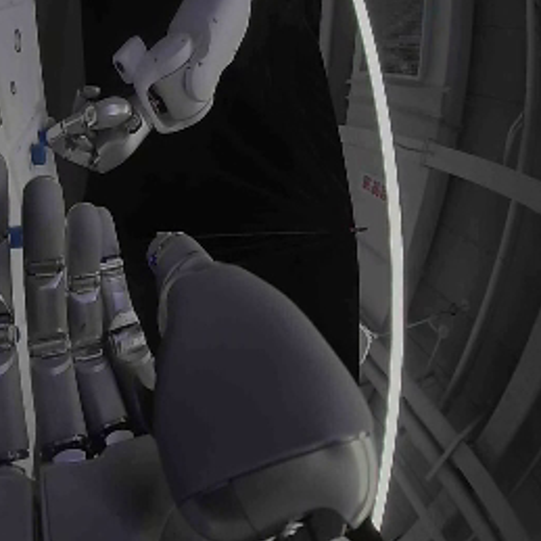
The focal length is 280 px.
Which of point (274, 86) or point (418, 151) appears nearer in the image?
point (274, 86)

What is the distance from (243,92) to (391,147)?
0.929 meters

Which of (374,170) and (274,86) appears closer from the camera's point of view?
(274,86)

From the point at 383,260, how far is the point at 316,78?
78.56 inches

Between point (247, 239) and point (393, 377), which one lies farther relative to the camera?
point (393, 377)

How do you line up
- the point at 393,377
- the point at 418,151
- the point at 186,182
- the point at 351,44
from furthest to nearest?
the point at 351,44 > the point at 418,151 > the point at 393,377 > the point at 186,182

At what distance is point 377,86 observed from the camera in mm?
1496

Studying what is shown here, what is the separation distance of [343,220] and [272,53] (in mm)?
540

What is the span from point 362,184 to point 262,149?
2.340 metres

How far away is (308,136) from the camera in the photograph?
95.3 centimetres

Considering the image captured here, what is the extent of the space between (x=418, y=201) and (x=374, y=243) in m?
0.616

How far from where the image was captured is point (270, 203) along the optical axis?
2.850ft

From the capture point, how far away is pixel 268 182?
86.5cm

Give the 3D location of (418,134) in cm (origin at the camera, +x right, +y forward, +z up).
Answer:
(136.2, 231.6, 91.8)

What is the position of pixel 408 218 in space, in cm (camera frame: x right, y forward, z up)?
(122.0, 239.5, 34.7)

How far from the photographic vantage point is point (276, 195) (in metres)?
0.876

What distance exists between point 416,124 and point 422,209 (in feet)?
1.980

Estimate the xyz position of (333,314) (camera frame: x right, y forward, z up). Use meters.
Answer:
(0.204, 0.923, -0.112)

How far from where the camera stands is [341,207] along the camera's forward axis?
0.966m

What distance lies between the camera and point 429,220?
2.450m

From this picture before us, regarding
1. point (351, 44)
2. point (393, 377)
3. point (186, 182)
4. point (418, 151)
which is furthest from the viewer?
point (351, 44)

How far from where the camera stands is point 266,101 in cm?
88.8

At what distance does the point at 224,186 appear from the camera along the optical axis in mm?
831
